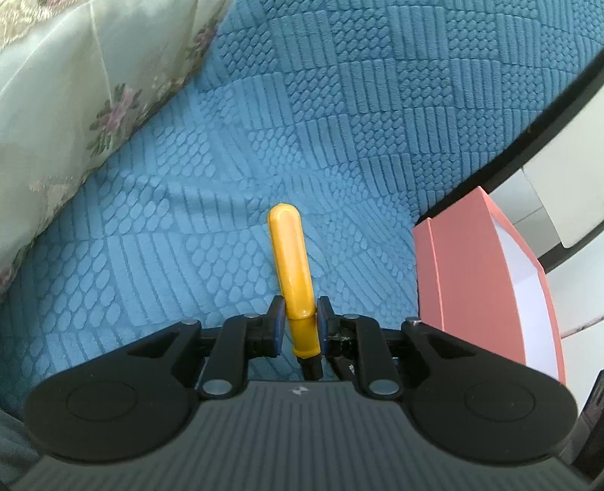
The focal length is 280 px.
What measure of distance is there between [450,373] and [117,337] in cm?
17.2

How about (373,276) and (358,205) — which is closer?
(373,276)

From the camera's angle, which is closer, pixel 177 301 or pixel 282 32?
pixel 177 301

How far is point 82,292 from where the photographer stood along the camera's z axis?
5.38 inches

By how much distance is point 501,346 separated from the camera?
0.648 ft

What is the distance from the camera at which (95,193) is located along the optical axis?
0.545 feet

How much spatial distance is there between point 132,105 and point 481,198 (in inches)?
15.17

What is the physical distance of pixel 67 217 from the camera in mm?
145

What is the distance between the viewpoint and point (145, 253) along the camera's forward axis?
0.571ft

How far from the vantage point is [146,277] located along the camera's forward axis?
0.167m

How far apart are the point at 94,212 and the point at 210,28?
0.752ft

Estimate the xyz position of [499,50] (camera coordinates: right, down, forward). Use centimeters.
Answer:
(21.8, -21.0, 19.8)

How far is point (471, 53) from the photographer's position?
21.3 centimetres

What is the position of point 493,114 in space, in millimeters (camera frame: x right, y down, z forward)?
(229, -151, 254)

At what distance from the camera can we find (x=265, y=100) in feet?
0.963

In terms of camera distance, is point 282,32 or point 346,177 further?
point 346,177

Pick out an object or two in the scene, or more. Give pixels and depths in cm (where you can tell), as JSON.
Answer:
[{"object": "floral cushion", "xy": [76, 94]}, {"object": "screwdriver", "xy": [291, 257], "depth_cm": 15.3}, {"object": "blue textured cover", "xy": [340, 151], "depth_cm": 33.0}]

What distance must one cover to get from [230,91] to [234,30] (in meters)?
0.074
